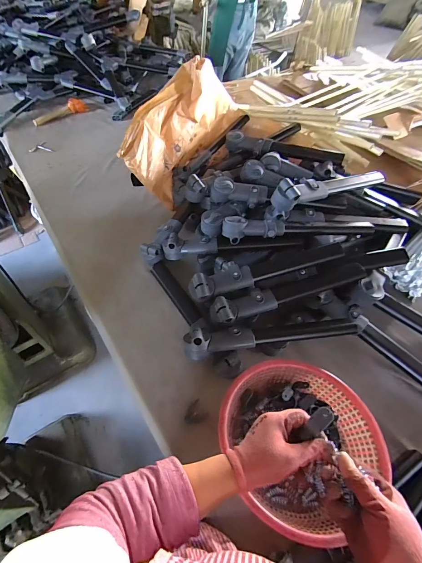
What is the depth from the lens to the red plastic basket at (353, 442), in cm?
58.5
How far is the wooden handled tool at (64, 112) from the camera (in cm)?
152.8
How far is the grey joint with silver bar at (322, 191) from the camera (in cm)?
83.6
